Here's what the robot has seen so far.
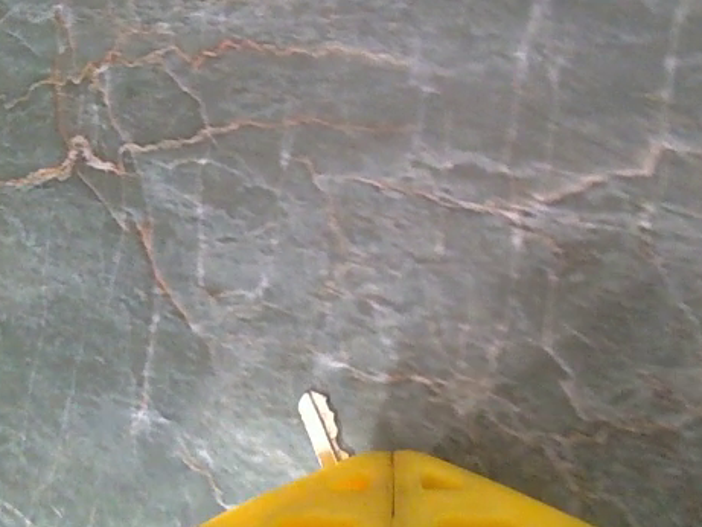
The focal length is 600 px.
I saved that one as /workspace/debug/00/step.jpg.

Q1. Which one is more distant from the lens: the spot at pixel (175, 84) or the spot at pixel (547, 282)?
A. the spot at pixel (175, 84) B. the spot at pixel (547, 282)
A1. A. the spot at pixel (175, 84)

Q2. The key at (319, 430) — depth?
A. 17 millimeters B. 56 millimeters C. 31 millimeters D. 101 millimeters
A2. D. 101 millimeters

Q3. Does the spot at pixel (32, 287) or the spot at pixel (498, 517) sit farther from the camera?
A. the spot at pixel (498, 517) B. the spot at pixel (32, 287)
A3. B. the spot at pixel (32, 287)

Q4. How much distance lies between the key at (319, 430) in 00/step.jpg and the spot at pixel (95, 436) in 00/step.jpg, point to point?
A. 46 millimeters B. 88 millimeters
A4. A. 46 millimeters

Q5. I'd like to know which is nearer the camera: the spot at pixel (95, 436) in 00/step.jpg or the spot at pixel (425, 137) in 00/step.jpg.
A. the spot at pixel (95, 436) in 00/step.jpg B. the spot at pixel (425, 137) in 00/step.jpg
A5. B. the spot at pixel (425, 137) in 00/step.jpg

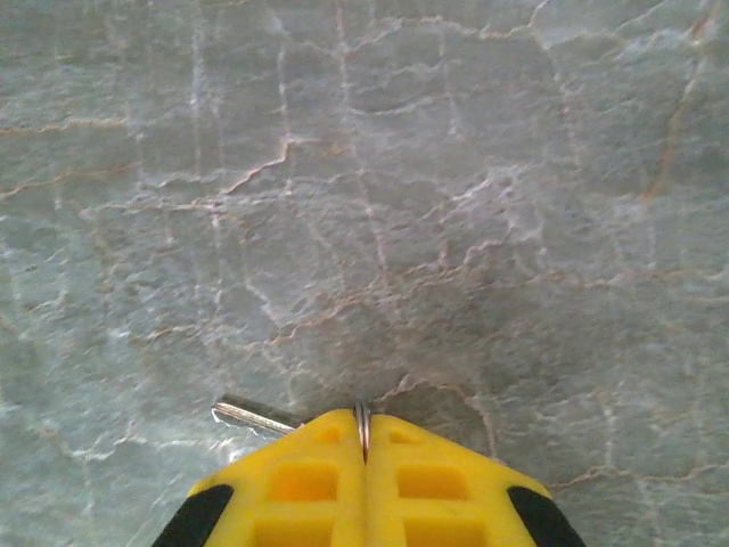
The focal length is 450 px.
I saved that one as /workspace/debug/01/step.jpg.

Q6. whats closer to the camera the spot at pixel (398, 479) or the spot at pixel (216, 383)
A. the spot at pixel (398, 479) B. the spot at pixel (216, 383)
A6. A. the spot at pixel (398, 479)

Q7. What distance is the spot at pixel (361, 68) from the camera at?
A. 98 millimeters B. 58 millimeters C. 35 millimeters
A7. A. 98 millimeters

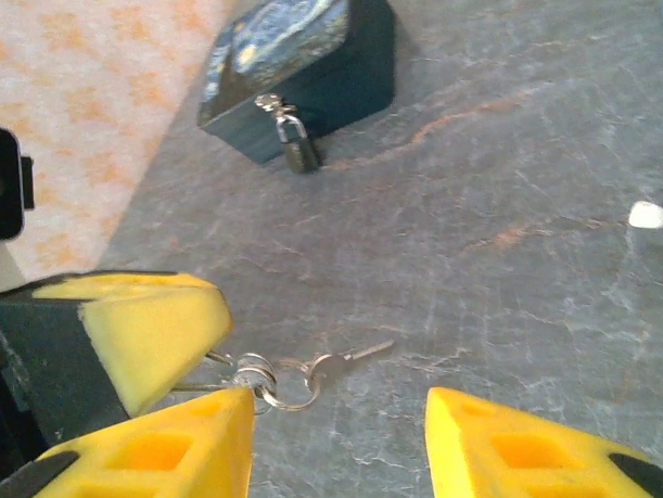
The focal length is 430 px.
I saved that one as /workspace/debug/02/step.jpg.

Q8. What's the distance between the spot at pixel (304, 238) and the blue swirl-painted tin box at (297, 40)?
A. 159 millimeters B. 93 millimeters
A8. A. 159 millimeters

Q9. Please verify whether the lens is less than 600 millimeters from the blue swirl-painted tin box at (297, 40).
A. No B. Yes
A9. B. Yes

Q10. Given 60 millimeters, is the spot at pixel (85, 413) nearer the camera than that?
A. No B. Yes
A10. A. No

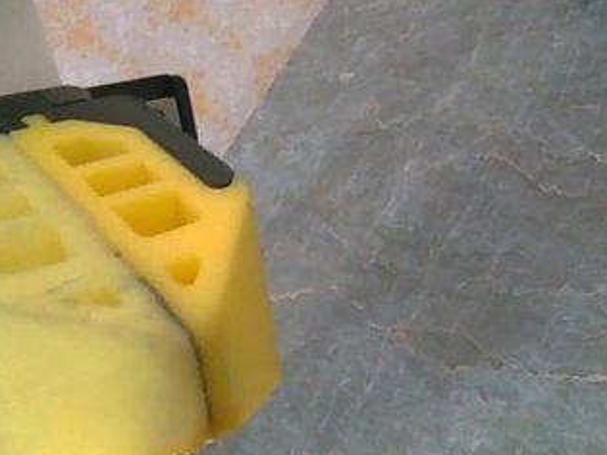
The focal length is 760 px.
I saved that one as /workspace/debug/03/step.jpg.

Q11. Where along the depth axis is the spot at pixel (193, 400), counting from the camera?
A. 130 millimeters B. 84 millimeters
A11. B. 84 millimeters

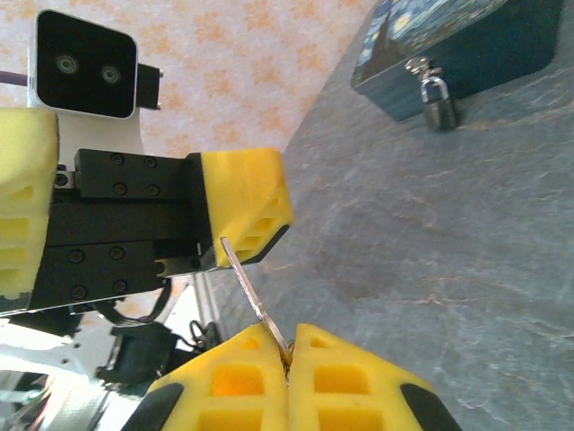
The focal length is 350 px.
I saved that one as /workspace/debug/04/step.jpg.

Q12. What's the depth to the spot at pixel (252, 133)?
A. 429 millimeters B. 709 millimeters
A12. B. 709 millimeters

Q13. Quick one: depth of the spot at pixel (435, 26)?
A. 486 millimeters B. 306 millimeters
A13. B. 306 millimeters

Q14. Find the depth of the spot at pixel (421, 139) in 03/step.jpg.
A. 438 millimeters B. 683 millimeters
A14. A. 438 millimeters

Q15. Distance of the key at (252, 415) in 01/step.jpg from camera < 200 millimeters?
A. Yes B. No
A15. A. Yes

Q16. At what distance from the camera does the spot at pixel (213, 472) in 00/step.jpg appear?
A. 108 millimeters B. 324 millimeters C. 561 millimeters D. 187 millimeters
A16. A. 108 millimeters

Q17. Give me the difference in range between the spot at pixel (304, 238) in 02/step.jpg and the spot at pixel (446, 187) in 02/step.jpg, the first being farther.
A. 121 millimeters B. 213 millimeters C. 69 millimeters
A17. C. 69 millimeters

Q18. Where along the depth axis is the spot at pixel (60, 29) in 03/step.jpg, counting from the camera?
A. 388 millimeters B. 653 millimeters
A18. B. 653 millimeters

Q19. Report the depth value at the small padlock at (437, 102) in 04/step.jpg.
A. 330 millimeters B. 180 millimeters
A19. A. 330 millimeters

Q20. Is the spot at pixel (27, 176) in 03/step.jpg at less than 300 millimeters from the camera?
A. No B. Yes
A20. B. Yes

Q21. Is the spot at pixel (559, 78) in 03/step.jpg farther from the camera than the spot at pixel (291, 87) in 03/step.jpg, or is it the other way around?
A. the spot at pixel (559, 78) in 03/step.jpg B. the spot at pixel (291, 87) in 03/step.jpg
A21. B. the spot at pixel (291, 87) in 03/step.jpg

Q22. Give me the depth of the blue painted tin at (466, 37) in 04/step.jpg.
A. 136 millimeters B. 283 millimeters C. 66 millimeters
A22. B. 283 millimeters

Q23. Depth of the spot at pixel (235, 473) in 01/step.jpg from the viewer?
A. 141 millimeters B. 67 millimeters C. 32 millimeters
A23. B. 67 millimeters

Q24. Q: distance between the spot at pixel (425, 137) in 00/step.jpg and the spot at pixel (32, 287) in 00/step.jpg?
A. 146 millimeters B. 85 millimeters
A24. B. 85 millimeters

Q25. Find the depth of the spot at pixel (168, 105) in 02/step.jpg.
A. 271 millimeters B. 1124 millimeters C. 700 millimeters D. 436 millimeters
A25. C. 700 millimeters

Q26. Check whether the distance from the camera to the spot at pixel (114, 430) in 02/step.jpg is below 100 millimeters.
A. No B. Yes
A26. B. Yes

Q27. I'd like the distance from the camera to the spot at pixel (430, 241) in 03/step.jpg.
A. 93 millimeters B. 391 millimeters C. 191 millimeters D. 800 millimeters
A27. B. 391 millimeters

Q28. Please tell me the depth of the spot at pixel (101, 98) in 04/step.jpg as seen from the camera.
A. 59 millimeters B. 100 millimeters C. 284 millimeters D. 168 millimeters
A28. D. 168 millimeters

